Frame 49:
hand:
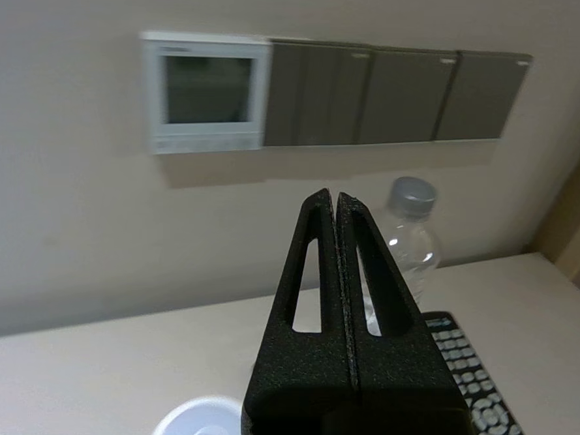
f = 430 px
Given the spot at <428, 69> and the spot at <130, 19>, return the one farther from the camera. The spot at <428, 69>
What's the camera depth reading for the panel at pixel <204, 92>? 30.5 centimetres
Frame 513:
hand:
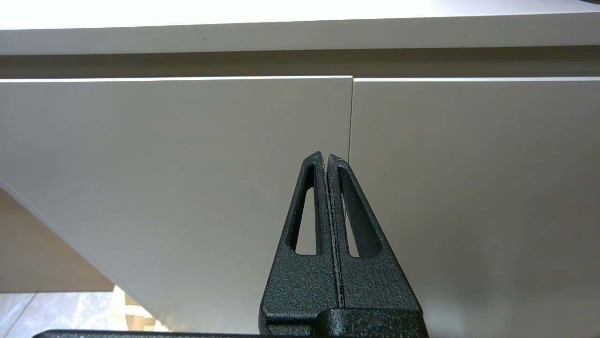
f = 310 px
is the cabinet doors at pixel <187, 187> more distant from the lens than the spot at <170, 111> Yes
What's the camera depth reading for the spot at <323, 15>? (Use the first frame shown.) 31.3 centimetres
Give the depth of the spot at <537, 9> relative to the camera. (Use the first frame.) 36.2 centimetres
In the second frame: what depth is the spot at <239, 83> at 28.3 centimetres
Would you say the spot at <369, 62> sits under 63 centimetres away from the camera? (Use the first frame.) Yes
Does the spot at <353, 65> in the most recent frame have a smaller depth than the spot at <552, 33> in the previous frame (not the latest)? Yes
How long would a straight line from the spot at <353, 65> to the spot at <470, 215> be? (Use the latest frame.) 24.3 centimetres
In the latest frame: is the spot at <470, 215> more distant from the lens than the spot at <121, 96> Yes
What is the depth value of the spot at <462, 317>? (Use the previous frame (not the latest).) 46.7 centimetres
